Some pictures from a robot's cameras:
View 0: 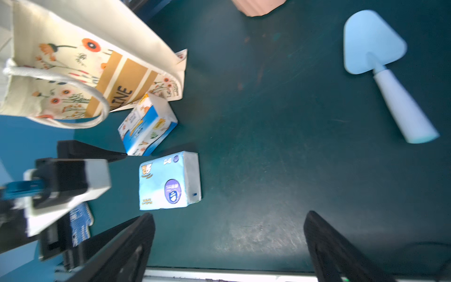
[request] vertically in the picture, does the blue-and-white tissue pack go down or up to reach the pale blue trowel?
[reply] up
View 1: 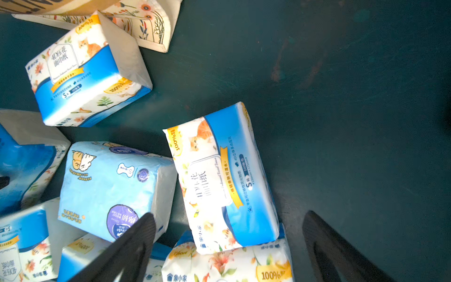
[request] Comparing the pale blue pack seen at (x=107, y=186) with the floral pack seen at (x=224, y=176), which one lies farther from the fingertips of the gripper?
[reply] pale blue pack
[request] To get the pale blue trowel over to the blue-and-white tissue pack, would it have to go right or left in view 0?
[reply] left
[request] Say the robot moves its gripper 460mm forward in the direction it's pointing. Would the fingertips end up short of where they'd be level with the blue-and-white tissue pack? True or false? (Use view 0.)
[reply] False
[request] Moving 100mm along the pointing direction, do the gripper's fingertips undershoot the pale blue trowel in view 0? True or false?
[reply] True
